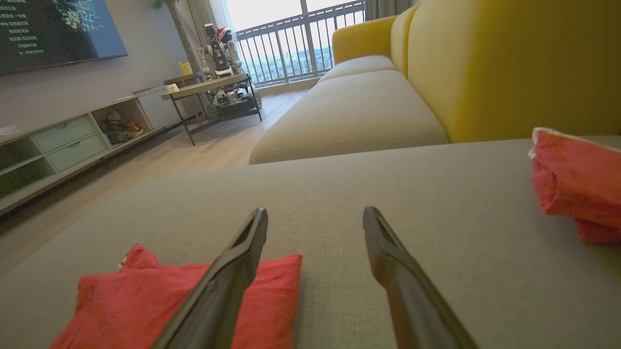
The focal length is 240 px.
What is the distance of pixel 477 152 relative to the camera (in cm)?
36.5

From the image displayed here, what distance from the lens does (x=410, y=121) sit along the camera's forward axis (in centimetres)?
64.1

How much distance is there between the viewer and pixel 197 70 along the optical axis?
10.474ft

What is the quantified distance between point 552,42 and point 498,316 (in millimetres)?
526

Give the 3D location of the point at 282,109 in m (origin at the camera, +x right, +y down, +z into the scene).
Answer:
(-0.332, -0.988, 2.791)

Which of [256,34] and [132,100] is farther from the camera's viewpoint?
[256,34]

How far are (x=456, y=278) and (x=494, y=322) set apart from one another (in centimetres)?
3.8

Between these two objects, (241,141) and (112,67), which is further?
(112,67)

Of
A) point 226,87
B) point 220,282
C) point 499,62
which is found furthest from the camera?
point 226,87

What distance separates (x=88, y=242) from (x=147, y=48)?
10.833ft

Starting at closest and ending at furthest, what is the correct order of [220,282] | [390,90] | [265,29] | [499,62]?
[220,282] < [499,62] < [390,90] < [265,29]

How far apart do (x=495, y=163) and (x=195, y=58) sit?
3798mm

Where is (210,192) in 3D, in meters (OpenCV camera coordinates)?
(-0.178, -0.004, 0.424)

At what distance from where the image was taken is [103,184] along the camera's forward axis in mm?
1810

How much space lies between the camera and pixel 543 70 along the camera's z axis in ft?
1.410

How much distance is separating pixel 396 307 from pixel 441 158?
0.350m

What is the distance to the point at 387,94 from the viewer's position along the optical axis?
90.1 centimetres

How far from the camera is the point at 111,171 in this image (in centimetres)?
205.5

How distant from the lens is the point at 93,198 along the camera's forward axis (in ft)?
5.244

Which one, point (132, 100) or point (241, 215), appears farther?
point (132, 100)

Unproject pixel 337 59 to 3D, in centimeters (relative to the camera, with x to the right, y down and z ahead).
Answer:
(30.3, -152.9, 269.3)

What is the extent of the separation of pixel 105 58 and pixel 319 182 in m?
3.036

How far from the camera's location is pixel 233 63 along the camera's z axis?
2.813 m
